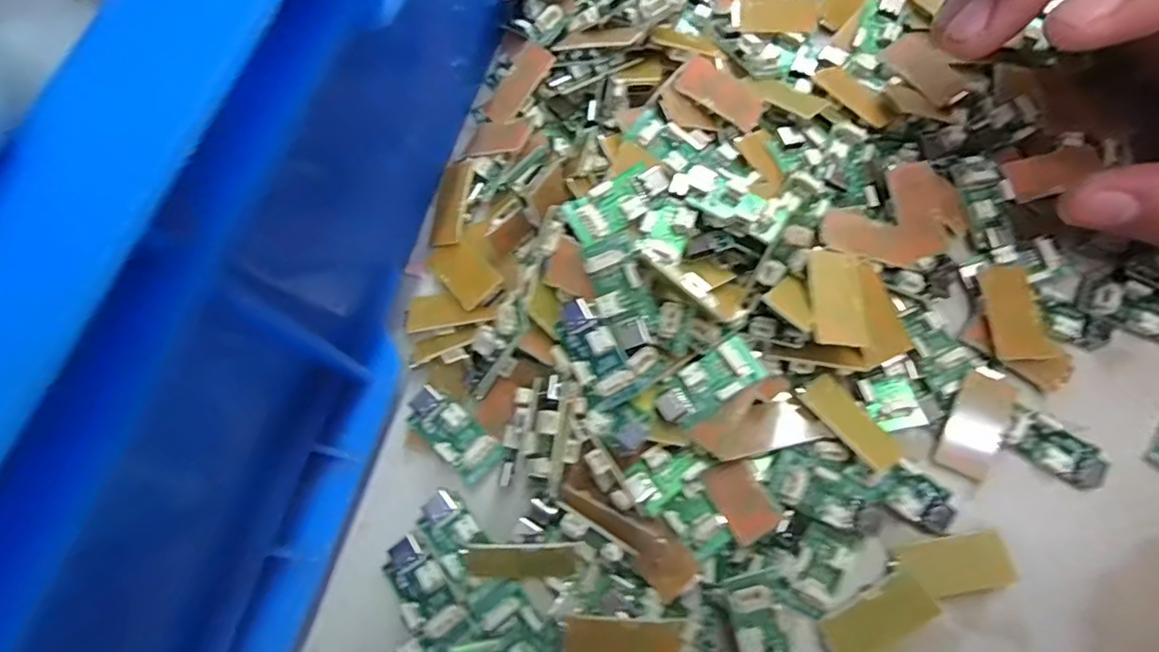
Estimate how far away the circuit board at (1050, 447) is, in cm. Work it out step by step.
Opposite edges: (1013, 422), (1104, 480)
Actual size ≈ 3.2 cm
Size in the image = √((1104 - 1013)² + (480 - 422)²) = 108 px
Focal length ≈ 570 px
Distance = focal length · actual size / size in the image = 570 · 3.2 / 108 = 16.9 cm
